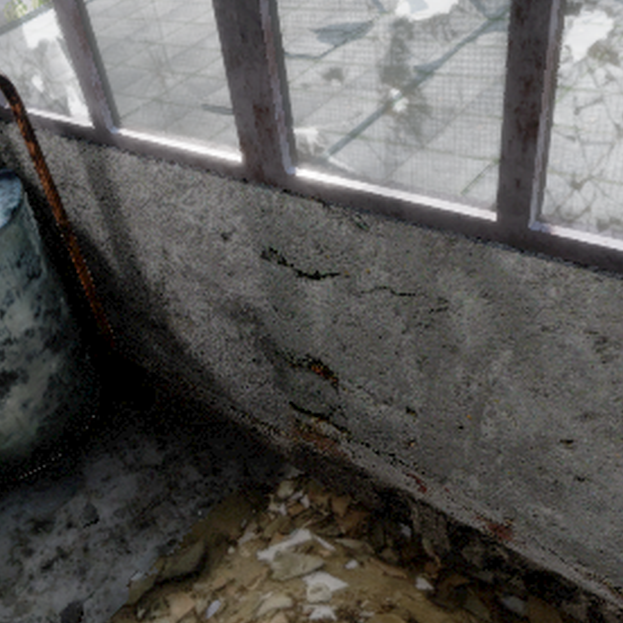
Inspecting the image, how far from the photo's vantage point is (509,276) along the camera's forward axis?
345 centimetres

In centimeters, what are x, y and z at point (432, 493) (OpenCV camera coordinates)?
(76, 120, 484)

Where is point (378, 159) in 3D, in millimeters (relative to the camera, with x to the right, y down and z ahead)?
(771, -1911, 9660)

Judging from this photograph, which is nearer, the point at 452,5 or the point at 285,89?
the point at 285,89

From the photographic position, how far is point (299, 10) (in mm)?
14488

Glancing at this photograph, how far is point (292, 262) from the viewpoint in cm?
430

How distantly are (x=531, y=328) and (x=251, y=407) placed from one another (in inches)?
105

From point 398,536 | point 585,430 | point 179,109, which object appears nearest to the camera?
point 585,430

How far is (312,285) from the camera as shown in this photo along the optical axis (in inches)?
170

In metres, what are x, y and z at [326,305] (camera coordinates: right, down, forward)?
(0.06, -0.02, 4.35)

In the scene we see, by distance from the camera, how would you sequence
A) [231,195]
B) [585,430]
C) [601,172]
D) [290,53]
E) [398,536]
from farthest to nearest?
[290,53] > [601,172] > [398,536] > [231,195] > [585,430]

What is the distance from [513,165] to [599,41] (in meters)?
9.31

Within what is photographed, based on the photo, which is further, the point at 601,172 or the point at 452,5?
the point at 452,5

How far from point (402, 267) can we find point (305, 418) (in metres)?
1.83

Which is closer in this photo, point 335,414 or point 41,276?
point 335,414

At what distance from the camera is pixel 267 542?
17.3ft

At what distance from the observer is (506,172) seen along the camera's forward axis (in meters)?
3.20

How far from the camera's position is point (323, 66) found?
1221 cm

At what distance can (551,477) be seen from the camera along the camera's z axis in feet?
13.3

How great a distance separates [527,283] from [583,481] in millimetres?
1213

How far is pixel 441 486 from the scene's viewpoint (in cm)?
473

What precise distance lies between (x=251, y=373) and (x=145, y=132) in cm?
188

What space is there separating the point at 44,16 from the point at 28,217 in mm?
14054
